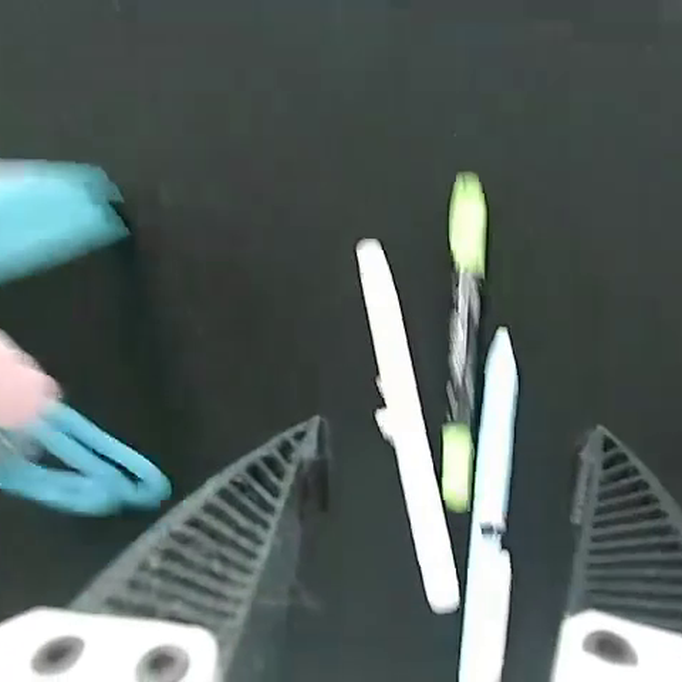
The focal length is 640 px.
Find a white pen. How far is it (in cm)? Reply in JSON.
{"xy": [402, 442], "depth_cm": 24.2}
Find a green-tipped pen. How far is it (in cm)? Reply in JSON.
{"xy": [466, 235], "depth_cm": 26.5}
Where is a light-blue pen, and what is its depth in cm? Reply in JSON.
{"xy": [498, 412], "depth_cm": 24.4}
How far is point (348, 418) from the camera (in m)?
0.248
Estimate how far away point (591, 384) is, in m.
0.256
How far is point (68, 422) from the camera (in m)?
0.193
